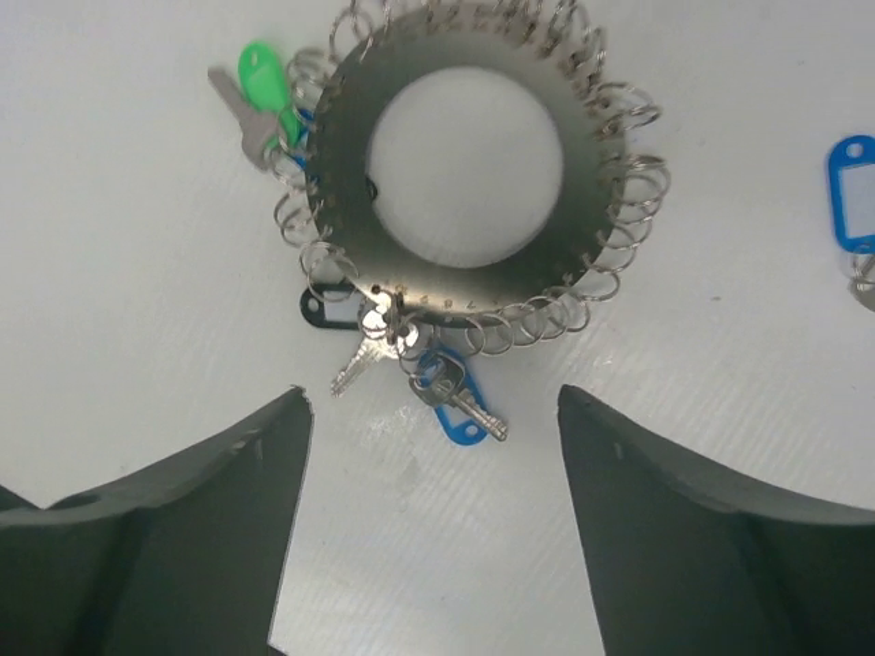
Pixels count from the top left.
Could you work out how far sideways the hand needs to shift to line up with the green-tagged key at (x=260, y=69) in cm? 7.7cm left
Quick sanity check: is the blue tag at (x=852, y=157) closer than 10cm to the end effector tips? no
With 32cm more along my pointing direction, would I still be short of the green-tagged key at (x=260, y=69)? no
